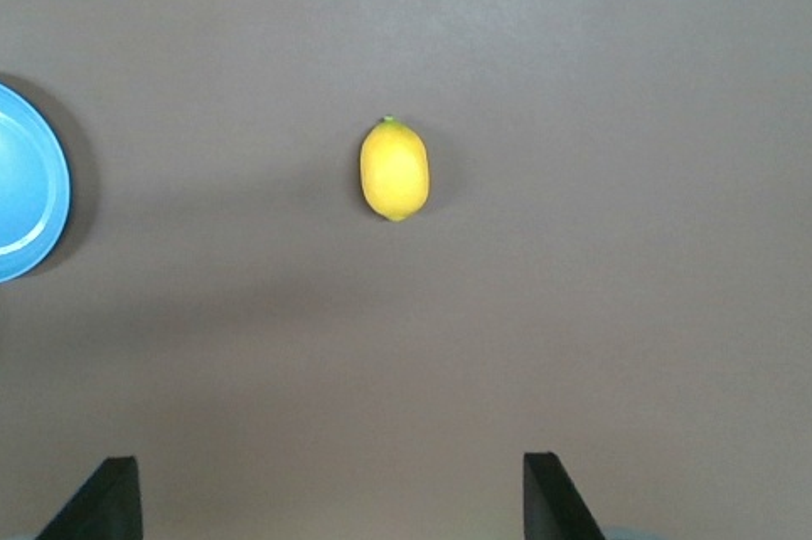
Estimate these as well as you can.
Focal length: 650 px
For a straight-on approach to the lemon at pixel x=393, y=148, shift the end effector 2.9 cm to the right and 8.0 cm up.
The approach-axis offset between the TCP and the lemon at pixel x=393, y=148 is 41.3 cm.
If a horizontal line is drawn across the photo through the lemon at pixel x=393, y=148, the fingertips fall below it.
